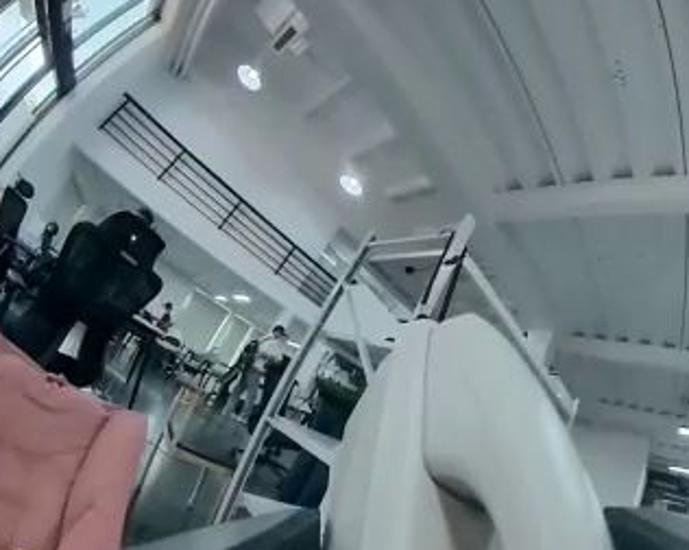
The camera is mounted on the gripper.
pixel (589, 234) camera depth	1.89 metres
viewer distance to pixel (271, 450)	3.00 metres
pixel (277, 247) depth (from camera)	7.47 metres
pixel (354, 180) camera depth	7.05 metres
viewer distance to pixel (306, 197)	7.79 metres
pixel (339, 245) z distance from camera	8.22 metres
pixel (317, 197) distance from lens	7.96 metres
